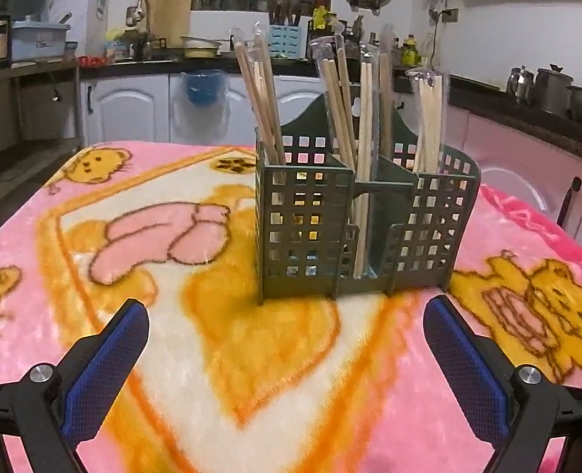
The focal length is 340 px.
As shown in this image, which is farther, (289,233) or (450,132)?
(450,132)

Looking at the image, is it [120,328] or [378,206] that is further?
[378,206]

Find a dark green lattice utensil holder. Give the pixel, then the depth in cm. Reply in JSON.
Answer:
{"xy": [364, 226], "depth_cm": 26.2}

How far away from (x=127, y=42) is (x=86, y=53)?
9.27 inches

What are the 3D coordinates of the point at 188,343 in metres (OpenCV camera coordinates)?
(-0.069, 0.073, 0.215)

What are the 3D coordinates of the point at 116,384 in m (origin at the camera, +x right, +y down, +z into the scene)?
(-0.051, 0.045, 0.084)

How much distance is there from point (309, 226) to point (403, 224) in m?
0.074

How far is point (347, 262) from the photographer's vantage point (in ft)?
0.857

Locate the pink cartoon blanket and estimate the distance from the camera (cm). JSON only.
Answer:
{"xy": [199, 357], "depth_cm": 20.5}

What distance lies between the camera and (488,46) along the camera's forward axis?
117.3 centimetres

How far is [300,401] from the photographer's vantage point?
0.183m

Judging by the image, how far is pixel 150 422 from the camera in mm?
156

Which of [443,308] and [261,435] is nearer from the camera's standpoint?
[443,308]

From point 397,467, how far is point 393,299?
152 mm

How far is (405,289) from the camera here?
0.285 m

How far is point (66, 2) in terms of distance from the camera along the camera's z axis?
115.2 cm

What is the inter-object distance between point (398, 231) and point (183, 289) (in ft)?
0.579

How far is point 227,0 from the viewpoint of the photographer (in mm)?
1626

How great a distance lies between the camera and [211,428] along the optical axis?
16.1 centimetres
